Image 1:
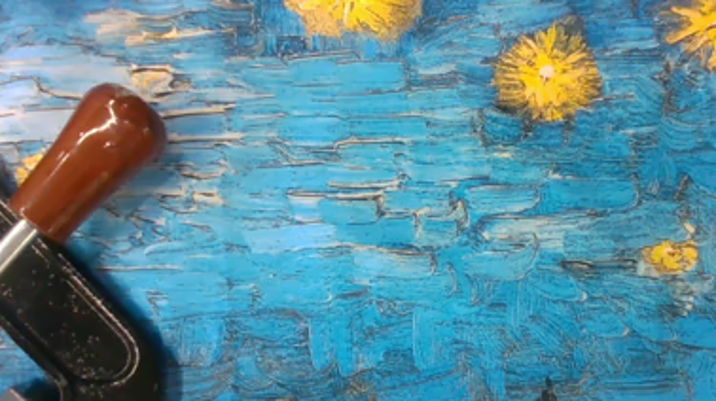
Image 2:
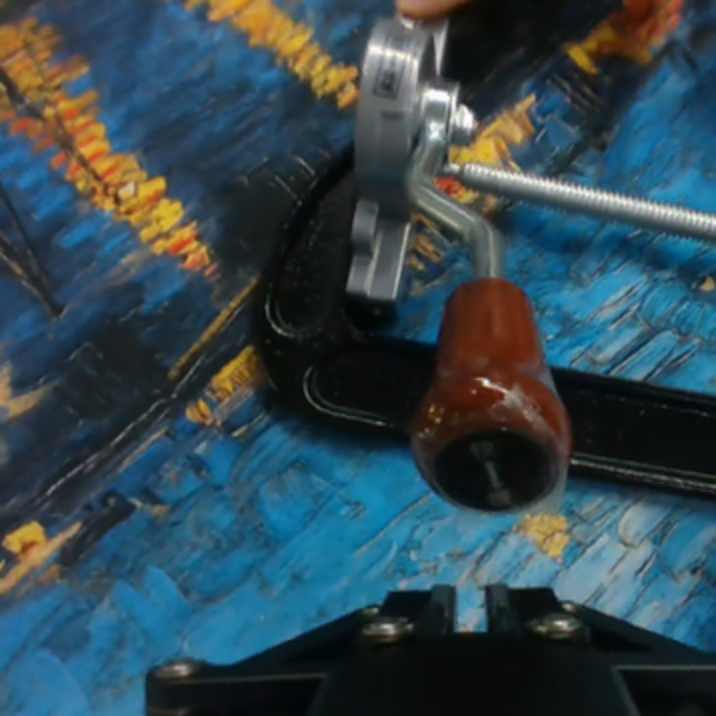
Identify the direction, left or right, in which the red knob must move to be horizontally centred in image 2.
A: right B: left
B
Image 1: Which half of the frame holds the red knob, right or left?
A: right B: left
B
